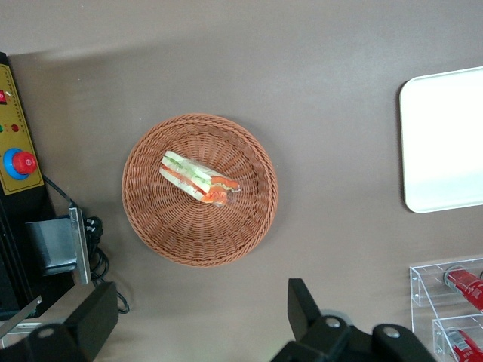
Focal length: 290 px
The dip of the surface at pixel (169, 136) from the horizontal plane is 58 degrees.
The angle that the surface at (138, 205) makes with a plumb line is 33 degrees.
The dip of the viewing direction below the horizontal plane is 79 degrees.
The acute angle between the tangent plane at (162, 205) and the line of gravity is 88 degrees.
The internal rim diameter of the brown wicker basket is 27.3 cm.
